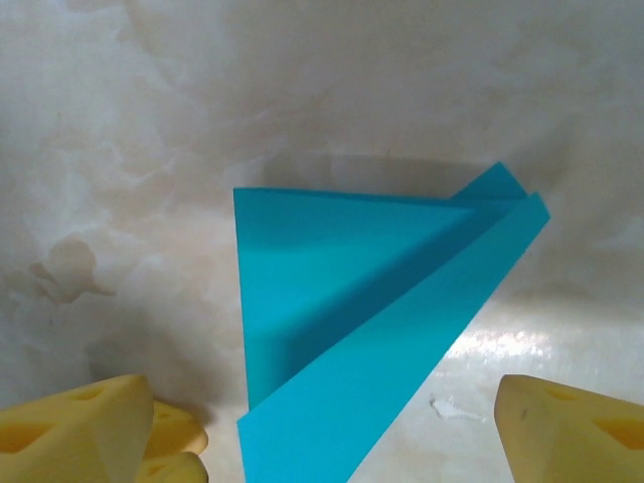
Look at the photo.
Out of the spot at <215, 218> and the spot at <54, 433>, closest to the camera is the spot at <54, 433>.
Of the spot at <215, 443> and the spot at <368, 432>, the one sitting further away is the spot at <215, 443>.
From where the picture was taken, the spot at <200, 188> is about 13.5 cm away.
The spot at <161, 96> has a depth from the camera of 12.9 cm.
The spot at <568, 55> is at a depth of 9.4 cm.
